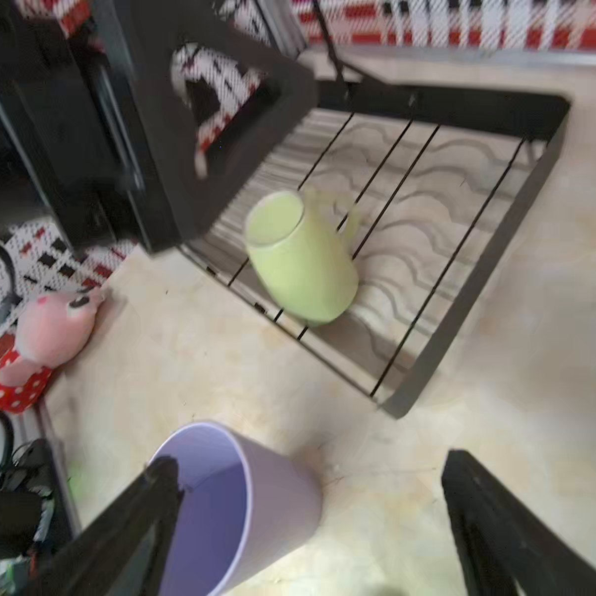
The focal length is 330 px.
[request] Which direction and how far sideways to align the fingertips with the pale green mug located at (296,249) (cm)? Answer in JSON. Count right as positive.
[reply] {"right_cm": -1.1}
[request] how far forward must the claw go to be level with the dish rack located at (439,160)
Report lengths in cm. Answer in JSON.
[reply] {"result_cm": 33.0}
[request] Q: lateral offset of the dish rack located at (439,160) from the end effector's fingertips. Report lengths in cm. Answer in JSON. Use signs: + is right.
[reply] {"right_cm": 14.2}
